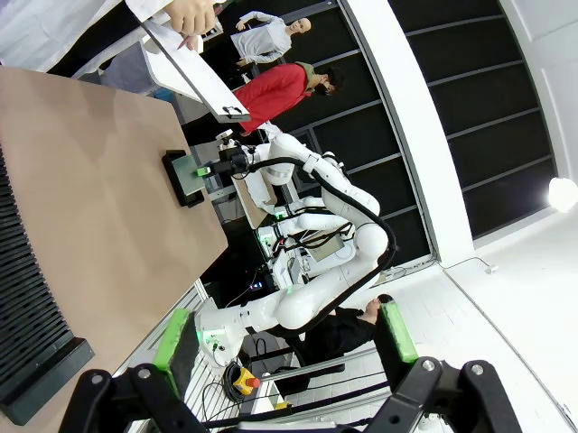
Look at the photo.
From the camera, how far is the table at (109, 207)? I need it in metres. 0.625 m
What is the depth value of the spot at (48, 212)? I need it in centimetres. 44.9 cm
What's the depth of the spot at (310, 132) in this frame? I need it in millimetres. 4881 mm
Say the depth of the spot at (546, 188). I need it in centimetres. 458.7 cm
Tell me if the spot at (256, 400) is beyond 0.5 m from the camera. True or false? true
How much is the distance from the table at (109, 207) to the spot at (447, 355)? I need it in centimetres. 364.0 cm
